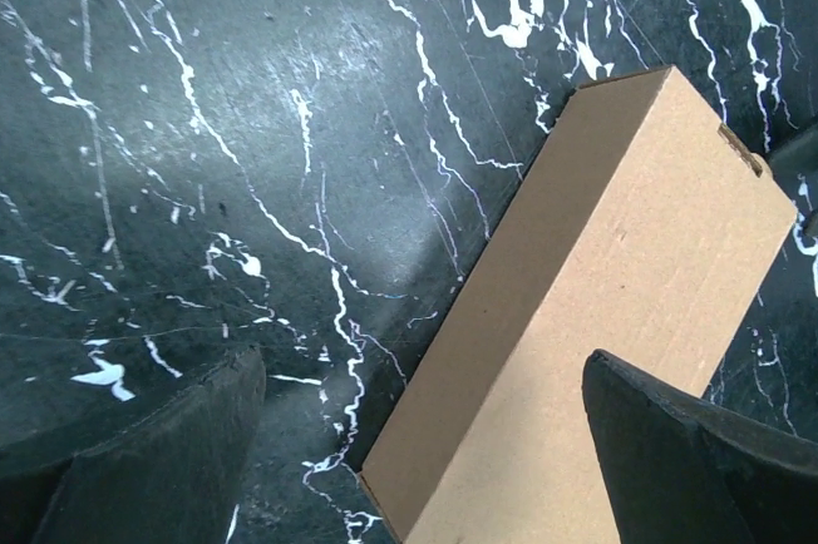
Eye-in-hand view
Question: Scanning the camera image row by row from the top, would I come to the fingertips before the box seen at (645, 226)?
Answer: No.

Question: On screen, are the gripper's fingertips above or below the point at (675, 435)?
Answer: The gripper's fingertips appear above the point at (675, 435) in the image.

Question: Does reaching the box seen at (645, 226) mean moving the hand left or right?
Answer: For alignment with the box seen at (645, 226), the direction of travel is right.

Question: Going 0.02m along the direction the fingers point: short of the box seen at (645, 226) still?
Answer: Yes.

